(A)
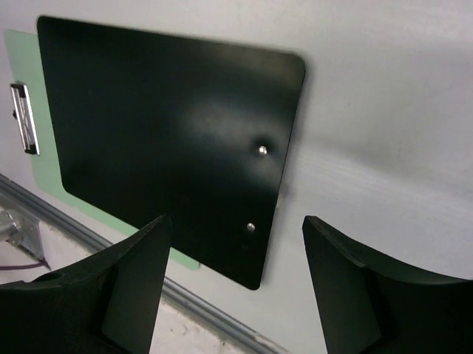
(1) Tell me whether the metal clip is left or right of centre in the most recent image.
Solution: left
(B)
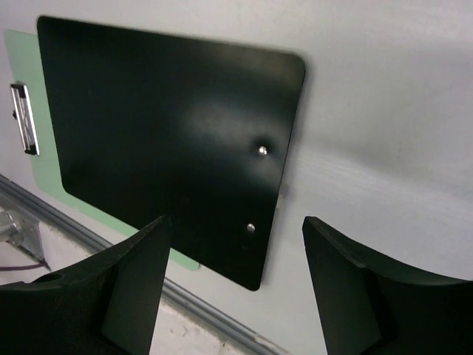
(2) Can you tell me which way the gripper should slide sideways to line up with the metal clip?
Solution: left
